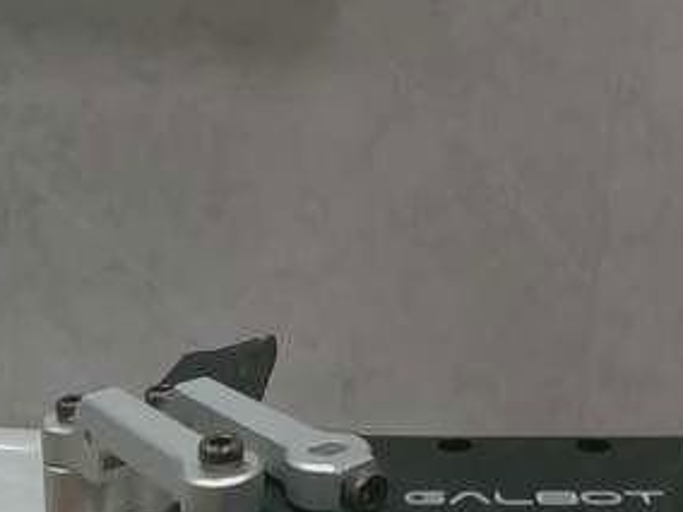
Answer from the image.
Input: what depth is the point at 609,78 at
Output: Approximately 55.8cm.
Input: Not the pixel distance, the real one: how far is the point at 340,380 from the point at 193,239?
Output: Approximately 12.9cm.
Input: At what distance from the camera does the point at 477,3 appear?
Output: Approximately 54.5cm.
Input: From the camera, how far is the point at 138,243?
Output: Approximately 58.5cm.
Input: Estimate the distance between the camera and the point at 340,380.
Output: Approximately 61.1cm.
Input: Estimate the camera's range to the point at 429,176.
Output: Approximately 57.4cm.
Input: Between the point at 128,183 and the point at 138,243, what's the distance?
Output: Approximately 3.7cm.
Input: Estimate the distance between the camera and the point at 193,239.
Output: Approximately 58.4cm.
